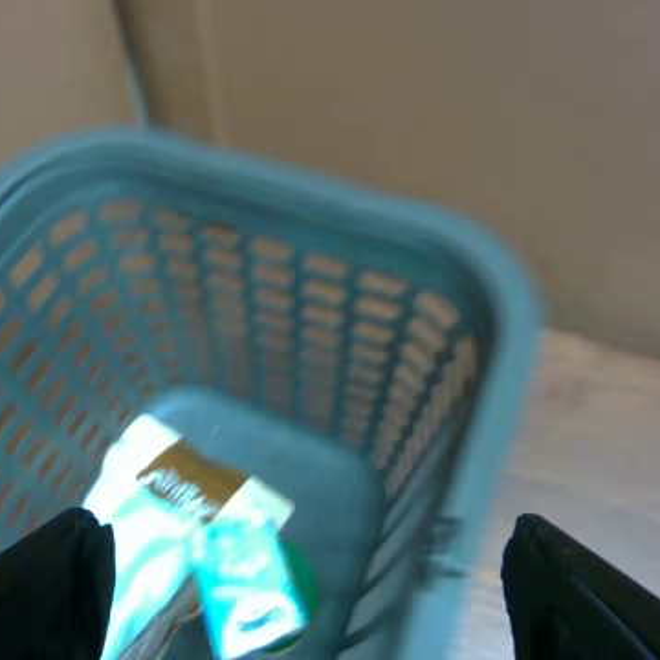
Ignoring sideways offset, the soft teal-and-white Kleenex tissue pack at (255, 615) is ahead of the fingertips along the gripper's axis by 156 mm.
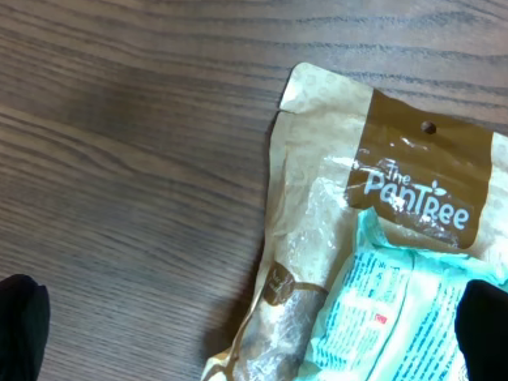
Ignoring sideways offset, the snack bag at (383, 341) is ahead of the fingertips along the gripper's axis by 68 mm.
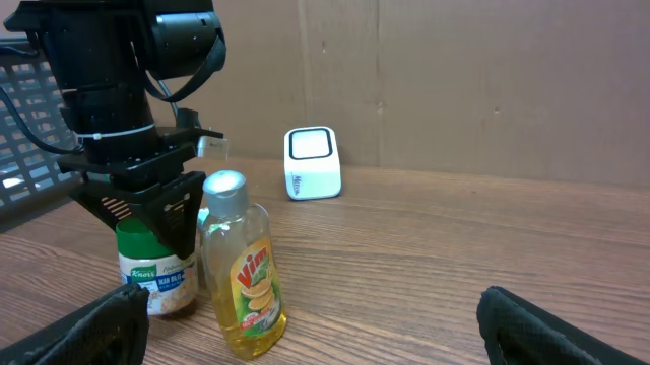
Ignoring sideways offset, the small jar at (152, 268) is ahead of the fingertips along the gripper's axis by 159 mm.
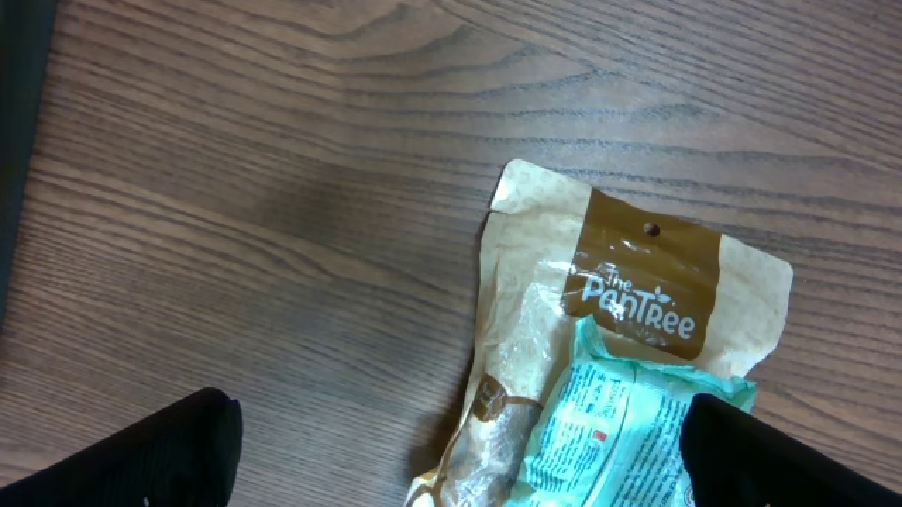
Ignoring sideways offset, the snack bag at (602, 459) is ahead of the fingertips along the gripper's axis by 68 mm.
